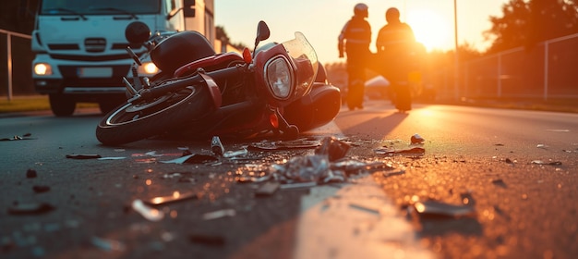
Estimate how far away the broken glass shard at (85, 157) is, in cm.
550.8
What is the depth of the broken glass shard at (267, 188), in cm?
348.7
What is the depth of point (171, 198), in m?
3.26
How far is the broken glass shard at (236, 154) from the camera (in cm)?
546.1
